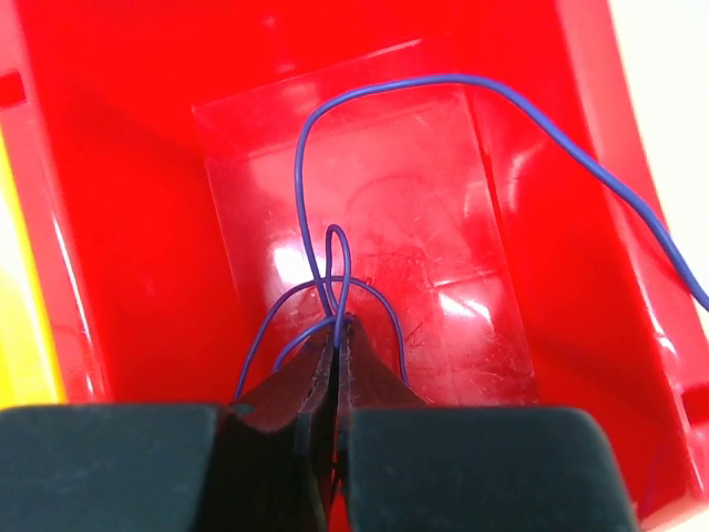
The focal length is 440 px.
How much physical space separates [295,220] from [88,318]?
8.2cm

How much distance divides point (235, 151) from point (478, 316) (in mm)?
108

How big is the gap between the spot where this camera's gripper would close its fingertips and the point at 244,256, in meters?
0.04

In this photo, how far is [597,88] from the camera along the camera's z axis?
104mm

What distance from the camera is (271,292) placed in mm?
155

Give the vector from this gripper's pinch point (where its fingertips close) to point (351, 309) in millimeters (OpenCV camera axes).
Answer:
(3, -4, 11)

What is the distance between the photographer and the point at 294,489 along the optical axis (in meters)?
0.06

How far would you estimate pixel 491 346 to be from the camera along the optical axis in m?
0.16

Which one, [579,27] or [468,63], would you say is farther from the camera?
[468,63]

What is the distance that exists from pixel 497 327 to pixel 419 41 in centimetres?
10.7

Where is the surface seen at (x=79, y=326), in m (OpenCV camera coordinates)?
(-0.059, 0.012, 0.092)

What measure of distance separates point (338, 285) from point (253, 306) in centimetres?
3.1

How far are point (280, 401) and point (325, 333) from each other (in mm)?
49

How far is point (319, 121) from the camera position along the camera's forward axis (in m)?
0.16

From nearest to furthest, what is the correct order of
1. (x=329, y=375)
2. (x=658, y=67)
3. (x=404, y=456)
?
(x=404, y=456), (x=329, y=375), (x=658, y=67)

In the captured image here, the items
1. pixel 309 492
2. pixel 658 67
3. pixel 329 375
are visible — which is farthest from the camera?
pixel 658 67

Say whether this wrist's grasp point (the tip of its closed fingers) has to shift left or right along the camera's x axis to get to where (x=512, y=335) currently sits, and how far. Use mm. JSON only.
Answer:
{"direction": "right", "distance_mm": 61}

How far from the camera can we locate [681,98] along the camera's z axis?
5.91 inches

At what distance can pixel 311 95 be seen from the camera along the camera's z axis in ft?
0.53

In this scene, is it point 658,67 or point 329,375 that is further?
point 658,67

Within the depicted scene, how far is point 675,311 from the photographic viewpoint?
99mm

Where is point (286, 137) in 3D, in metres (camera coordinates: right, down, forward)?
(-0.026, -0.048, 0.161)

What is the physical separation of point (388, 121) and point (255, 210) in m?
0.06

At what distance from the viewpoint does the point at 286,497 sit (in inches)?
2.24

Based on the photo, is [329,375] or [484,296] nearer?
[329,375]

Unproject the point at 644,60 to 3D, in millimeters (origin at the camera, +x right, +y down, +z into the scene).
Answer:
(100, -73, 151)

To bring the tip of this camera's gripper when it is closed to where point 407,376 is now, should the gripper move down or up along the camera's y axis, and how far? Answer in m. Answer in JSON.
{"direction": "down", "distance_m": 0.019}
